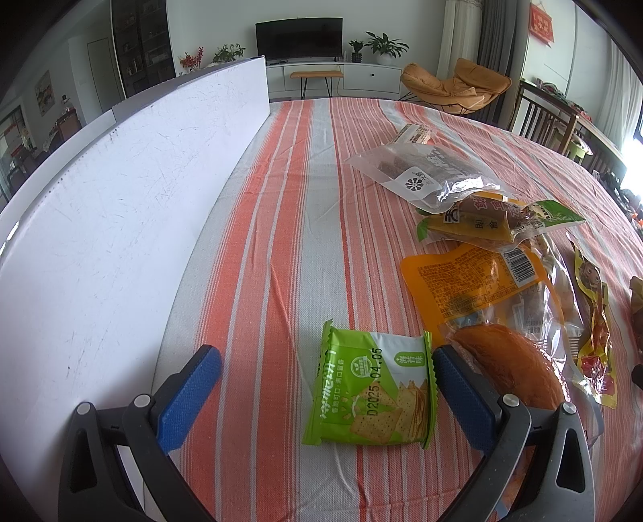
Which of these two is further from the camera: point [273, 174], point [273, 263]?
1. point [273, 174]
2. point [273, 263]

1. point [273, 174]

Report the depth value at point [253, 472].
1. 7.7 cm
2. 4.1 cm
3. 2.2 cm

1. 7.7 cm

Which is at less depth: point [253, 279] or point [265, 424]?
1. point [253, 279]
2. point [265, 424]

2. point [265, 424]

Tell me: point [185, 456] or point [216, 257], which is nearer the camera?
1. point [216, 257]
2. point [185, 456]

2. point [185, 456]

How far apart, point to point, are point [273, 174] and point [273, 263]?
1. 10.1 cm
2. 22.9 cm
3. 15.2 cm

1. 10.1 cm

